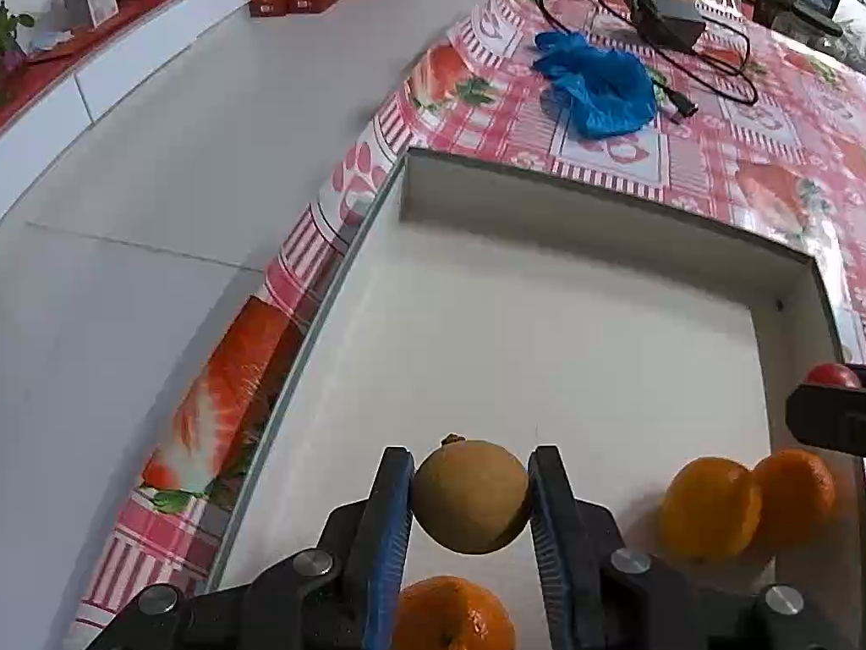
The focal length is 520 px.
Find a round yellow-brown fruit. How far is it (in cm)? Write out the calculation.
Location: (471, 497)
Edge pixels: (452, 551), (489, 441)
Apparent size = √((489 - 452)² + (551 - 441)²) = 116 px
Real size ≈ 2.4 cm
Depth = focal length · real size / apparent size = 520 · 2.4 / 116 = 10.8 cm
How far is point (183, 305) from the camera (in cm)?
89.8
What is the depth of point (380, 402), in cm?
19.1
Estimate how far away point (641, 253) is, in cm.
23.8
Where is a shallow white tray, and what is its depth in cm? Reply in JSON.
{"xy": [567, 306], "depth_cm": 22.3}
